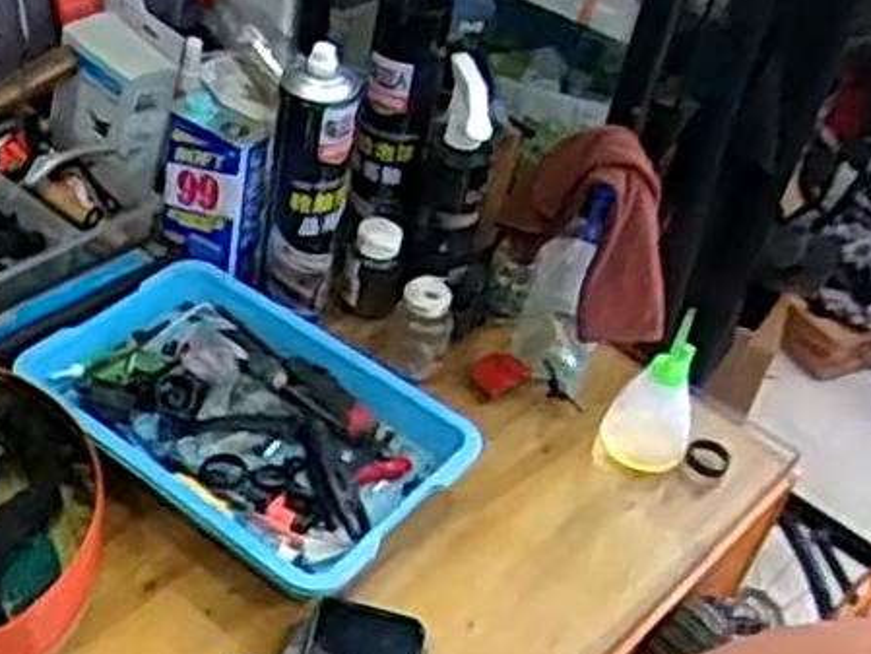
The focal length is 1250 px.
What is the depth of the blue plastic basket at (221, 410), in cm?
98.1
